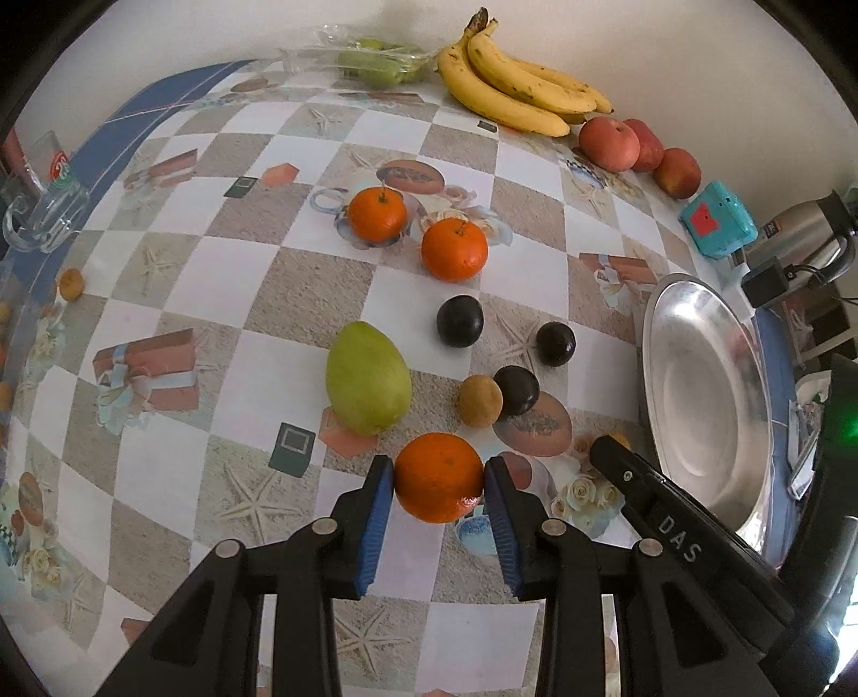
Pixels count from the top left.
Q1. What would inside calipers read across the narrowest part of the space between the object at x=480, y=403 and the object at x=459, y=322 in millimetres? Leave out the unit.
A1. 20

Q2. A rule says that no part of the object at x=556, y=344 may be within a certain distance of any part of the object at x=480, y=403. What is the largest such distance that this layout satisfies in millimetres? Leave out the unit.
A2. 44

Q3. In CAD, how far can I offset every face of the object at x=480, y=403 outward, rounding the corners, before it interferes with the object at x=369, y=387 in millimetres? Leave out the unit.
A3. 28

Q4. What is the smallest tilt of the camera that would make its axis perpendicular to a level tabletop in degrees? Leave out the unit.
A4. 24

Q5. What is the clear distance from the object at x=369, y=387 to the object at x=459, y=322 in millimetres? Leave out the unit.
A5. 35

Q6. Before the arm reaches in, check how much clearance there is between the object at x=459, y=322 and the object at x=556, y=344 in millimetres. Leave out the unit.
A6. 41

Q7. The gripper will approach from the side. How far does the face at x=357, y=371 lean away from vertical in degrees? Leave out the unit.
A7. 79

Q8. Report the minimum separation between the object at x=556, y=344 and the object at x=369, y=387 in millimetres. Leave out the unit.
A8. 86

